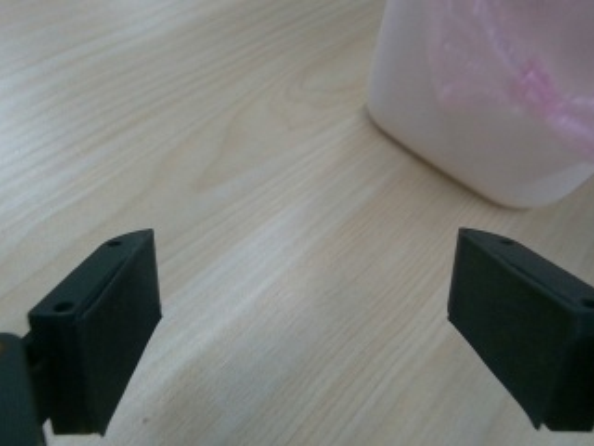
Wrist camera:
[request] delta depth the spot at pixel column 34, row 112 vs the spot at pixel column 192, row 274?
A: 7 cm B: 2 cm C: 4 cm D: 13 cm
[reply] C: 4 cm
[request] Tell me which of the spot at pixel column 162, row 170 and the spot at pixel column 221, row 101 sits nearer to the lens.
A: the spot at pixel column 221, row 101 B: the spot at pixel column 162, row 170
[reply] B: the spot at pixel column 162, row 170
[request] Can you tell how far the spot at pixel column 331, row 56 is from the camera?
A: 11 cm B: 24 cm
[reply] B: 24 cm
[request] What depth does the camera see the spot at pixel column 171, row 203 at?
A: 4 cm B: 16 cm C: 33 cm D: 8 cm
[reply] B: 16 cm
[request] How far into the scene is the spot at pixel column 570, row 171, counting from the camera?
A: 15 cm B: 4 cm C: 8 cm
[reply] A: 15 cm
